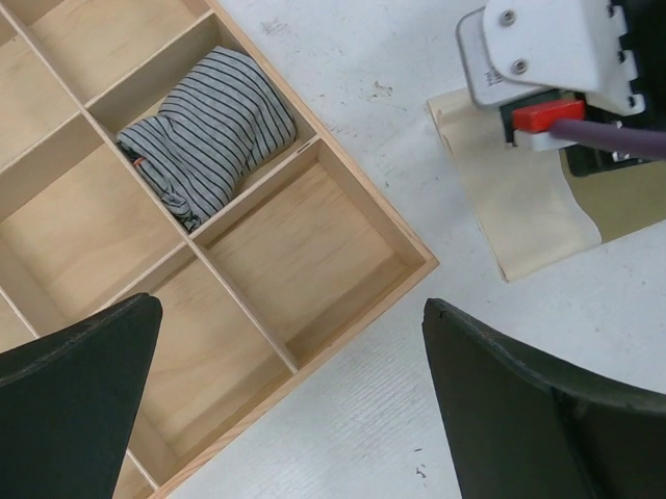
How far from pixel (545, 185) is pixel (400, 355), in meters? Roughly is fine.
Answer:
I get 0.17 m.
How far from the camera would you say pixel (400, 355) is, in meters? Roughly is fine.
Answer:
Pixel (400, 355) sits about 0.33 m away.
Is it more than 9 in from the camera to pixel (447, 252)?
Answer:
Yes.
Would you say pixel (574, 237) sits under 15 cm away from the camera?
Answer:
No.
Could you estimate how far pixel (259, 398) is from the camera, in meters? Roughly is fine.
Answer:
Approximately 0.29 m.
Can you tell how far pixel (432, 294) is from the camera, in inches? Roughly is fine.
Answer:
Somewhere near 13 in.
